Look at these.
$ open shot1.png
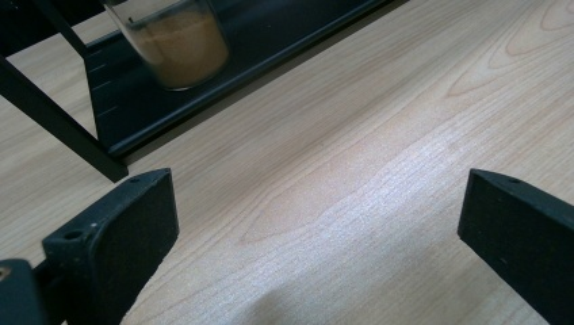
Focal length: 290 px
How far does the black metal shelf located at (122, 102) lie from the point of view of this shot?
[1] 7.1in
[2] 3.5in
1
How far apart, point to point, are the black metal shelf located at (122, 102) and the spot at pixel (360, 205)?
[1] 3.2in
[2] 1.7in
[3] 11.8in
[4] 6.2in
4
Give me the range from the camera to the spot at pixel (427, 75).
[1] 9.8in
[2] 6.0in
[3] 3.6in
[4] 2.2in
2
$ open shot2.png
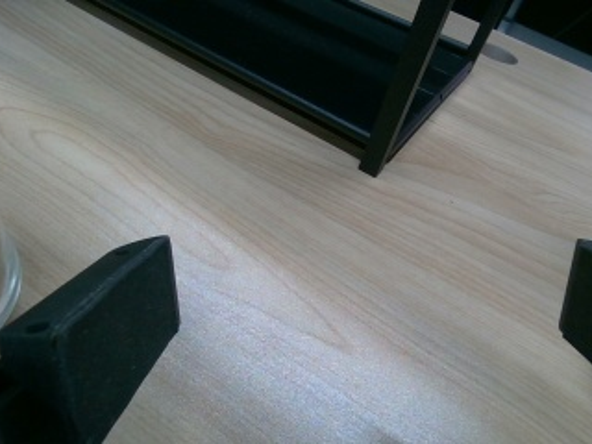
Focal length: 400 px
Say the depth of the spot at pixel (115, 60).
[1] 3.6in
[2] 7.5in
2
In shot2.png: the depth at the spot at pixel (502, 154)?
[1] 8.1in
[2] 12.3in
1
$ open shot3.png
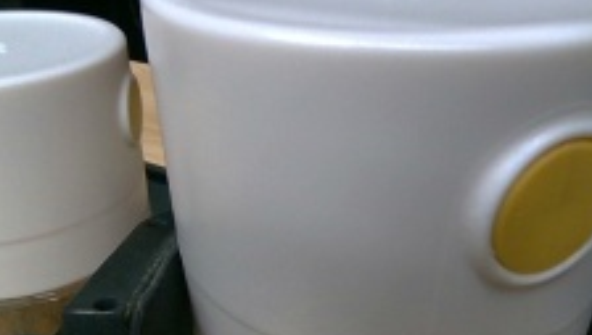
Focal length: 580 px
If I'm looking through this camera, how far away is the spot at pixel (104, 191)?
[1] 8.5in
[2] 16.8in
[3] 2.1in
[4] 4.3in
4
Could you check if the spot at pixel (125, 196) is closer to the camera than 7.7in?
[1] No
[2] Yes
2
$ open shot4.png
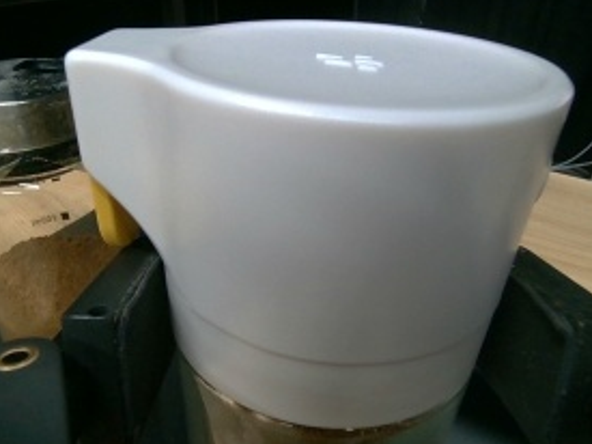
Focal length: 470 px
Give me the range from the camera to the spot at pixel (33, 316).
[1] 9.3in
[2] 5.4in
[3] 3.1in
2
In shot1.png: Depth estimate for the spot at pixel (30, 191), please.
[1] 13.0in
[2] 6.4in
2
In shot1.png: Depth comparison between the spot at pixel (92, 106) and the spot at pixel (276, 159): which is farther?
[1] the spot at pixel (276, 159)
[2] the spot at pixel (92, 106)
2
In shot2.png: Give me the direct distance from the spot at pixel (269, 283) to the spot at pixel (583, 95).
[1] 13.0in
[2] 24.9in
1
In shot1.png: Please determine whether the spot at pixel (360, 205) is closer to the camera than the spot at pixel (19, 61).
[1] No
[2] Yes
2
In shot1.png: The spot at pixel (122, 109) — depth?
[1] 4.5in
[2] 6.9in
2
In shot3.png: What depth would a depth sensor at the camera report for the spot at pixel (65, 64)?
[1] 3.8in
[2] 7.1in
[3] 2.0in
1
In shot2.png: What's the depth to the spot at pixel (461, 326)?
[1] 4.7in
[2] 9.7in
1
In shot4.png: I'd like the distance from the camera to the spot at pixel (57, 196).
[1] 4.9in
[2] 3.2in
1
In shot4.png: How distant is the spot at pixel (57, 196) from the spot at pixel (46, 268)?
0.9in
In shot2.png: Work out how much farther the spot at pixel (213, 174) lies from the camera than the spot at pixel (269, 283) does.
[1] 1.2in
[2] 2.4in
1
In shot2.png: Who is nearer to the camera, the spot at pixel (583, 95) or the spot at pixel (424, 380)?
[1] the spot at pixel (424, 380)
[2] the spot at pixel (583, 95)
1
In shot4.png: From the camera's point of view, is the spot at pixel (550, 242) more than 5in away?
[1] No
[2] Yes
2
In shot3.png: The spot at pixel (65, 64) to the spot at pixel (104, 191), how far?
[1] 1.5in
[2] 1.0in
2
